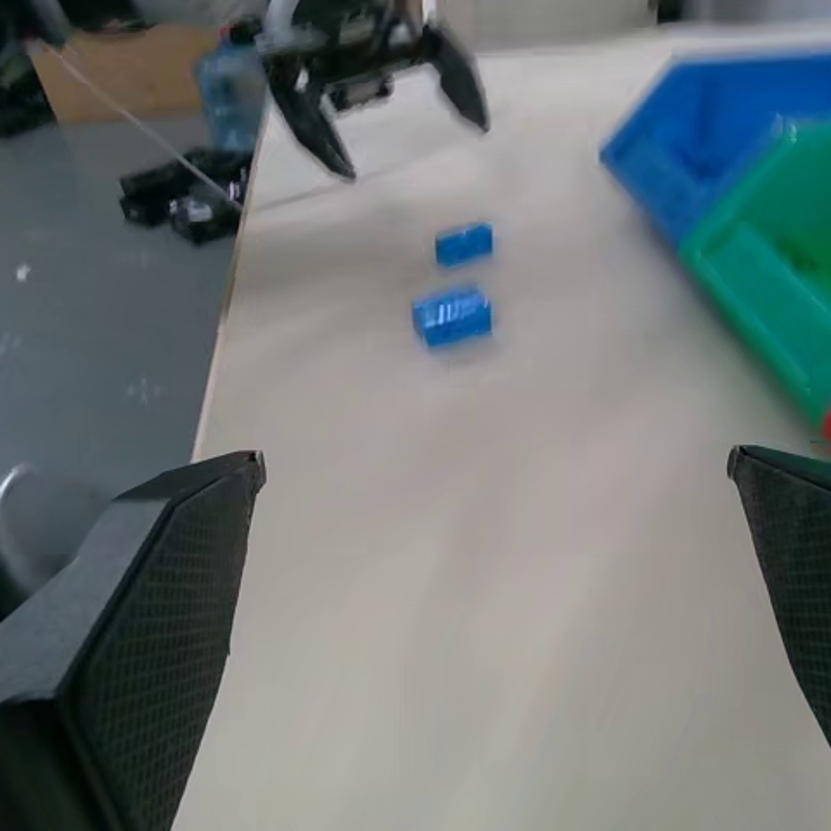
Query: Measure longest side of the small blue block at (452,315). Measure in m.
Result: 0.034 meters
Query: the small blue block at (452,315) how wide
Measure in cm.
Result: 2.3 centimeters
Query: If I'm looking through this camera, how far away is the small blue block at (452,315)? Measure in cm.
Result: 29.9 centimeters
